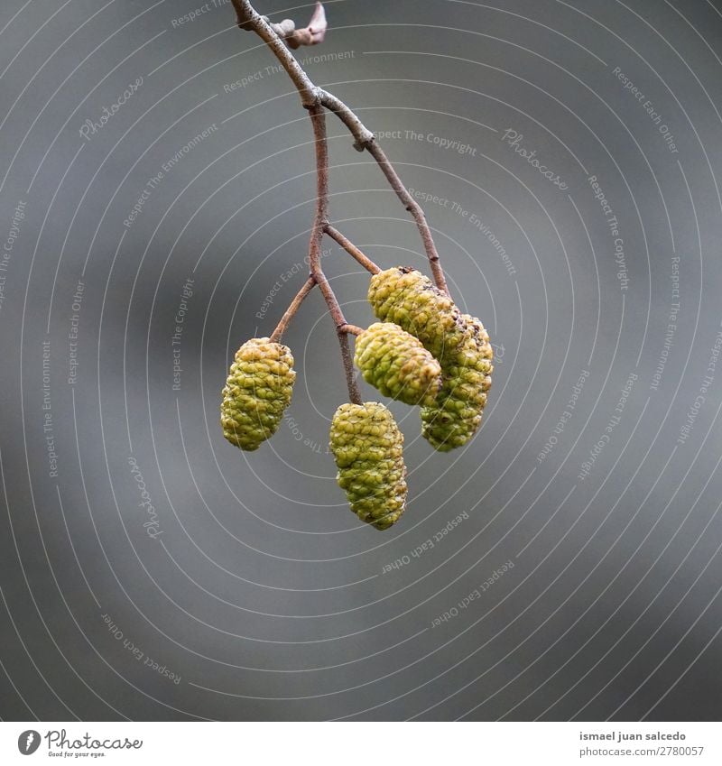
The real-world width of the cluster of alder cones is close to 1.7 in.
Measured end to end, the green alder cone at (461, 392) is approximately 0.8 in.
